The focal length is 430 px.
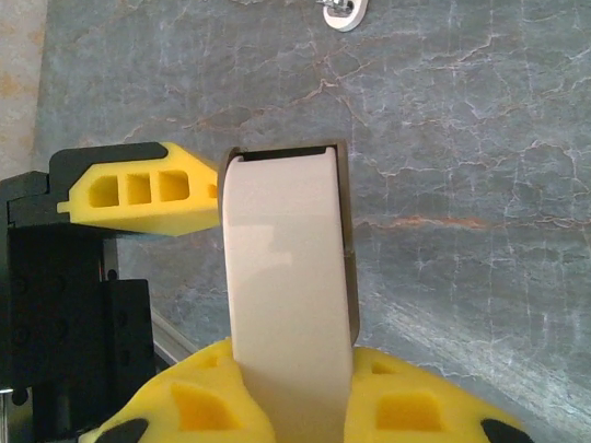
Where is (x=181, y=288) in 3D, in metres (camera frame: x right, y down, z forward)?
(-0.102, 0.060, 0.390)

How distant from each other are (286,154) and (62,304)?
0.12 meters

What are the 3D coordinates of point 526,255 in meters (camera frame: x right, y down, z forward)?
(0.116, 0.017, 0.208)

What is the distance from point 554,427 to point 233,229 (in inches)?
8.37

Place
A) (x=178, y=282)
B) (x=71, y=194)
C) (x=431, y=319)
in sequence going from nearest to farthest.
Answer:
(x=71, y=194), (x=431, y=319), (x=178, y=282)

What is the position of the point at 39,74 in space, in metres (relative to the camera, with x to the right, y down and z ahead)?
(-0.326, -0.187, 0.549)

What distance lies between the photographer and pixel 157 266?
411mm

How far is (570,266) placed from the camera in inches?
7.74

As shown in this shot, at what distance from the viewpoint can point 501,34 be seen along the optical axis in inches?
8.20

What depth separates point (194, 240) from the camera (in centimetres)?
37.2

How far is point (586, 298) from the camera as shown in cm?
19.4

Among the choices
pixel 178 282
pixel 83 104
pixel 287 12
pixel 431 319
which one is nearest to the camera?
pixel 431 319

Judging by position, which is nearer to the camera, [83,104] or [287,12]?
[287,12]

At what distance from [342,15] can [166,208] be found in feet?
0.59

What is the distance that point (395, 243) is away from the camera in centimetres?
25.4

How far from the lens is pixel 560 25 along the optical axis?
19.2cm

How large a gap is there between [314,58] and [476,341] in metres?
0.20

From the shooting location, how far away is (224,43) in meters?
0.34

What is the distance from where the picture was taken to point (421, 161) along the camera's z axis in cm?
24.0

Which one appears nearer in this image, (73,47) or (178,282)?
(178,282)

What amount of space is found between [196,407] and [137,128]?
1.297 ft

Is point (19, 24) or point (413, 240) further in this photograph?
point (19, 24)
